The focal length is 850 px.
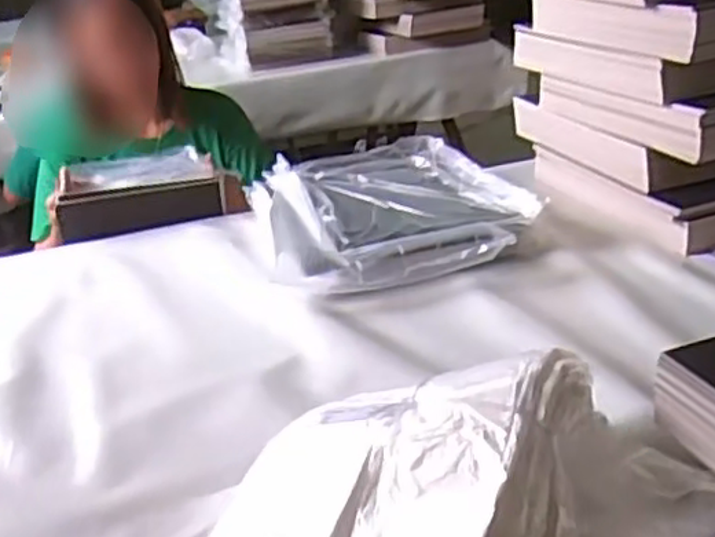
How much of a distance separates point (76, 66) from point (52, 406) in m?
0.815

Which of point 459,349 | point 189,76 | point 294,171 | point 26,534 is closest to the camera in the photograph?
point 26,534

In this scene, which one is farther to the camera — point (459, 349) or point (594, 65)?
point (594, 65)

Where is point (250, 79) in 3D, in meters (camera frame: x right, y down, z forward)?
(-0.309, -0.548, 2.486)

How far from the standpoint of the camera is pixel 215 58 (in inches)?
111.79

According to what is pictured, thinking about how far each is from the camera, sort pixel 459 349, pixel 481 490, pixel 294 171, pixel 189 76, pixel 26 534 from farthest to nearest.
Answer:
pixel 189 76 → pixel 294 171 → pixel 459 349 → pixel 26 534 → pixel 481 490

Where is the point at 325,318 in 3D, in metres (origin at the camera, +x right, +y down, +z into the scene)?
(-0.038, 0.059, 0.992)

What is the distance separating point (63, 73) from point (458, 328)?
0.919m

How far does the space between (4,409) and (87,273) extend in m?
0.330

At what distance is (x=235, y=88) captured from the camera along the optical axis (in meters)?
2.510

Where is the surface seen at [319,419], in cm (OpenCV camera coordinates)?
(-3.1, 12.2, 68.6)

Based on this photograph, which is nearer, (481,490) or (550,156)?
(481,490)

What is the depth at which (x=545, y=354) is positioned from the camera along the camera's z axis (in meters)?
0.659

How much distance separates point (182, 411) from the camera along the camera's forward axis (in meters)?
0.851

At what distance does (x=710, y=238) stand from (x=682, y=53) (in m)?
0.286

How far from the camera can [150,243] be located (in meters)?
1.255

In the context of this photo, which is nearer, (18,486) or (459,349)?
(18,486)

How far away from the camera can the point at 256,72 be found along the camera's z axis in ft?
8.095

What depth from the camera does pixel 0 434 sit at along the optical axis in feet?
2.689

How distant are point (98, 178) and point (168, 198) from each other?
0.149 m

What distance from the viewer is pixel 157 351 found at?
0.957 m

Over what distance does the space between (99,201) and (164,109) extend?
0.341 m

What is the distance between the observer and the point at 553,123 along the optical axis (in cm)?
126.7
